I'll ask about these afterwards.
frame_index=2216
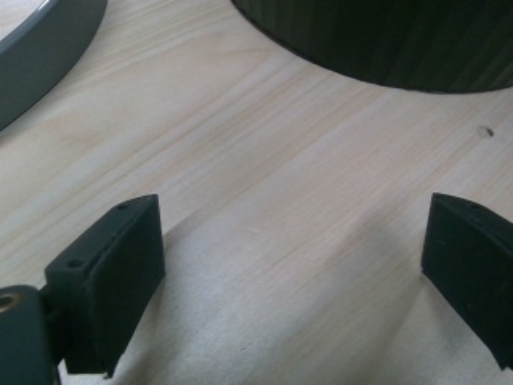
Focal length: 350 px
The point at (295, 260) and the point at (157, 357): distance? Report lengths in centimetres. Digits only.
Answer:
4.6
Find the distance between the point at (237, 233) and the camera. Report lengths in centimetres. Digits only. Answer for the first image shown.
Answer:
10.9
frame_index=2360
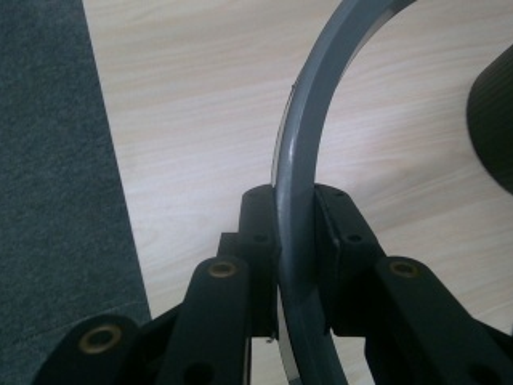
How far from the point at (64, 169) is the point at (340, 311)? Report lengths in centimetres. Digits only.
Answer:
108.9
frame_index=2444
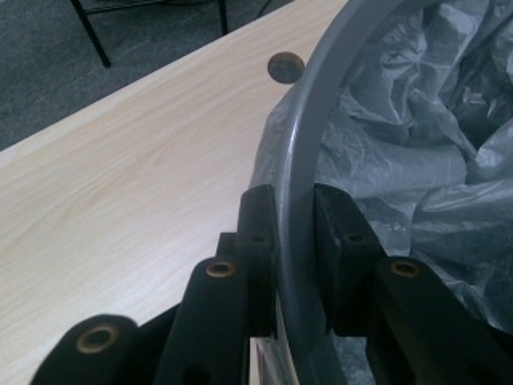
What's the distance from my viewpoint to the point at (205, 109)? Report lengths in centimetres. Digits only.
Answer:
43.4
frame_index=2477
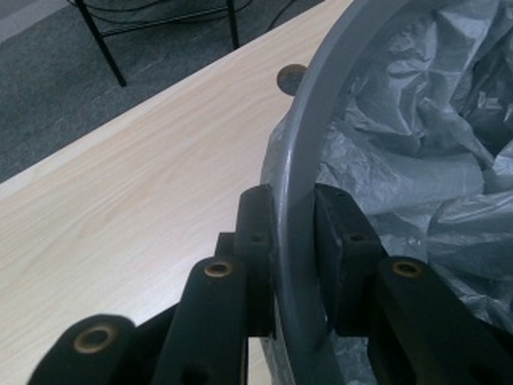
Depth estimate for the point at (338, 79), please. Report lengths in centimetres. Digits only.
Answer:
10.6
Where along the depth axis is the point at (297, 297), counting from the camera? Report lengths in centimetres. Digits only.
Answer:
8.9
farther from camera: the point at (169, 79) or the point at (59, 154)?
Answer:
point at (169, 79)
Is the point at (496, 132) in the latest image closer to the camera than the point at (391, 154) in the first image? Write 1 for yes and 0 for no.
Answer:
0
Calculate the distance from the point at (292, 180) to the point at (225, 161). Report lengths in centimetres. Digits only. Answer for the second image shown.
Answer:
26.4
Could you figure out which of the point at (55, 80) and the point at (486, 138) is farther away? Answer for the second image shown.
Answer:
point at (55, 80)
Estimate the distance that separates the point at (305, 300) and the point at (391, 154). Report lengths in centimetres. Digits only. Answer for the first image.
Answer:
6.3
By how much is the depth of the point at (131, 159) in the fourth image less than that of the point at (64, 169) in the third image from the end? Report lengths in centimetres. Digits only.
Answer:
57.9
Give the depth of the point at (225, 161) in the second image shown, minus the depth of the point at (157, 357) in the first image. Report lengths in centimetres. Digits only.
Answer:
26.4
